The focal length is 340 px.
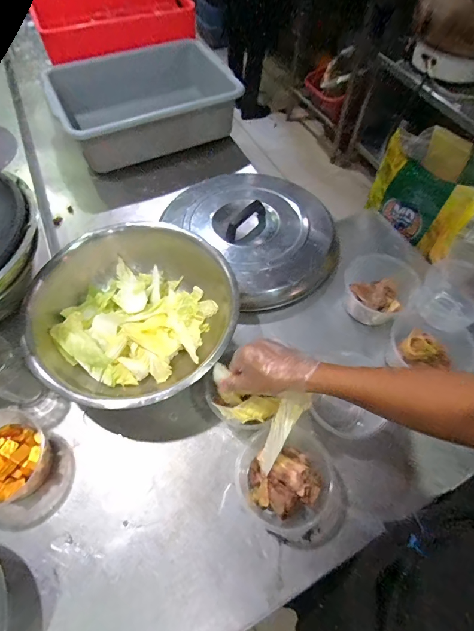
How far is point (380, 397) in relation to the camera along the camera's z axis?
42.2 centimetres

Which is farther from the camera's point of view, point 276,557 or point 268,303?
point 268,303

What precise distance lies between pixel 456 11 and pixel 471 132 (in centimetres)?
42.6

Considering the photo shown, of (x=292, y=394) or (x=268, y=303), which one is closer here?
(x=292, y=394)

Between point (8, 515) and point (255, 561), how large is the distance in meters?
0.40

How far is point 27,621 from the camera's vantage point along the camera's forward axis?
0.48m

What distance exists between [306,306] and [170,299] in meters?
0.29

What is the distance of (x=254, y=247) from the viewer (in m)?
0.76

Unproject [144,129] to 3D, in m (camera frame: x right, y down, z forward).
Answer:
(-0.253, -0.510, 0.929)

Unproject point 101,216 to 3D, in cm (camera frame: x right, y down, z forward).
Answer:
(-35.7, -26.1, 89.4)

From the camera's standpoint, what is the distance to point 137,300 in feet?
2.24

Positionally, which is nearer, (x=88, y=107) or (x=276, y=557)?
(x=276, y=557)

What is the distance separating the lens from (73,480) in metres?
0.58

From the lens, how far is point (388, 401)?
41.9 centimetres

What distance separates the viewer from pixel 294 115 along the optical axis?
234.0 centimetres

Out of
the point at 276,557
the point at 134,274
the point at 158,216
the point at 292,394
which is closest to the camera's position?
the point at 292,394

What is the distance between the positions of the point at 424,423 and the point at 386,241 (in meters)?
0.54

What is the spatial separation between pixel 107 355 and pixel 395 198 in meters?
0.73

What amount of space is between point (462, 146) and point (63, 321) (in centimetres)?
92.7

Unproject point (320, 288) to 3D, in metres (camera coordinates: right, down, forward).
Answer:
(0.179, -0.058, 0.728)

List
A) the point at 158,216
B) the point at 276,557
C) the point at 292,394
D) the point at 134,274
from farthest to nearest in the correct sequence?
1. the point at 158,216
2. the point at 134,274
3. the point at 276,557
4. the point at 292,394

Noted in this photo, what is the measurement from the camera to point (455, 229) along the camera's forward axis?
29.42 inches

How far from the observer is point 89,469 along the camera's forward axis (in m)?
0.59
